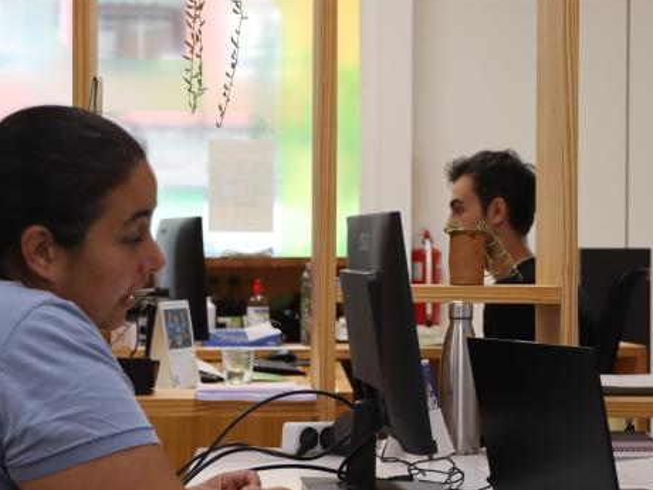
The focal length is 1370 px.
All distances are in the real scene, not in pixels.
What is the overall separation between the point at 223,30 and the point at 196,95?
2.25m

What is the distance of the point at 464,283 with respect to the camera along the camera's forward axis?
10.9 feet

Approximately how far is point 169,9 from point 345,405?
12.1 feet

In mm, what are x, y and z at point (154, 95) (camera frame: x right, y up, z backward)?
(-800, 693, -6457)

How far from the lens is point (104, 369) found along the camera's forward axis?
1.44 meters

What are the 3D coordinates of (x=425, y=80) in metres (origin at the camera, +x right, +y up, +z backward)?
(0.48, 0.80, -6.69)

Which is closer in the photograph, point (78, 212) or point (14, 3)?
point (78, 212)

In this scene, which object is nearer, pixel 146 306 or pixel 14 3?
pixel 146 306

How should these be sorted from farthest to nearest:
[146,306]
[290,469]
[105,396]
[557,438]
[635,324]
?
[635,324]
[146,306]
[290,469]
[557,438]
[105,396]

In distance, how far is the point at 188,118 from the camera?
6482 millimetres

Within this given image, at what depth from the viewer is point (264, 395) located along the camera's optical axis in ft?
10.9

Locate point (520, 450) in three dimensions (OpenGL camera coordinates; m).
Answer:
(0.33, -0.35, -2.33)

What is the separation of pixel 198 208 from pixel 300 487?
391cm

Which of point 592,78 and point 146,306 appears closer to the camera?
point 146,306

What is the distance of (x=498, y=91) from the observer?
671 cm

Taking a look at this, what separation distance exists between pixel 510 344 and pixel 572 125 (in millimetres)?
1123

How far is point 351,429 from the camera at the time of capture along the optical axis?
269 cm

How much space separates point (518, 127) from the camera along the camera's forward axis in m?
6.68

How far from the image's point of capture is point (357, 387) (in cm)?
310

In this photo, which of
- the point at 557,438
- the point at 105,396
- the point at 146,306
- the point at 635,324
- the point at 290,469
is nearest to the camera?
the point at 105,396

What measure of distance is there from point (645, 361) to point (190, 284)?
184cm

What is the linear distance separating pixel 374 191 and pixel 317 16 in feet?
10.7

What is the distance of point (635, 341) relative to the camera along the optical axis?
6.20 metres
